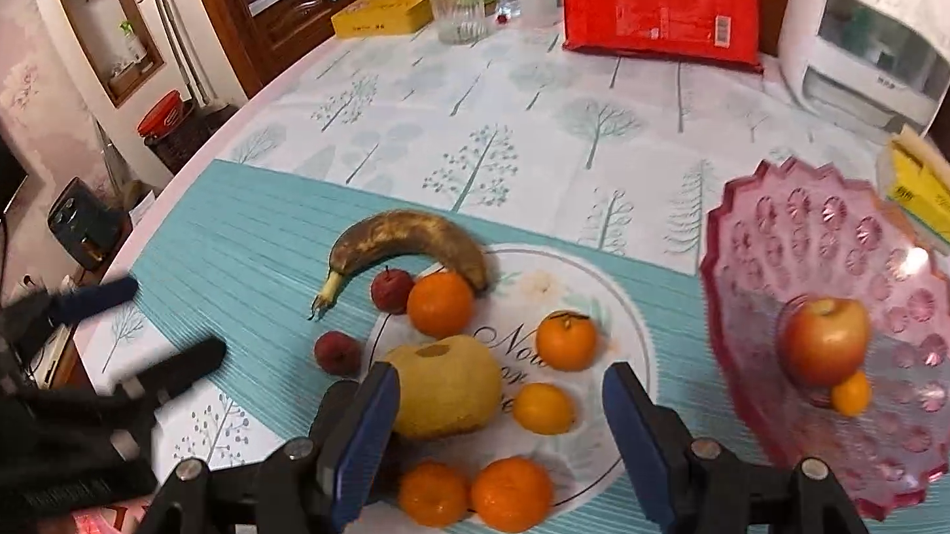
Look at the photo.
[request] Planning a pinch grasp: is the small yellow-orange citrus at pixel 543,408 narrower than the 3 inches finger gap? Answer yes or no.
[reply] Yes.
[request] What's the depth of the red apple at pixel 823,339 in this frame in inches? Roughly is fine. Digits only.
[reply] 7
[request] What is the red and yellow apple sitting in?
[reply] The apple is in the pink scalloped dish.
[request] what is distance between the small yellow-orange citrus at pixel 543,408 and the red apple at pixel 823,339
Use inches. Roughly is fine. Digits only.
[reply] 7
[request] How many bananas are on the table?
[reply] Just one
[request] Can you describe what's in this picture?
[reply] A robot gripper reaches over a table with a tree-patterned covering, where various fruits are laid out beside a pink scalloped dish, with a red package and other household items in the background.
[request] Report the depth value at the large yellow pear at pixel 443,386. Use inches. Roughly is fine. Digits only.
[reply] 8
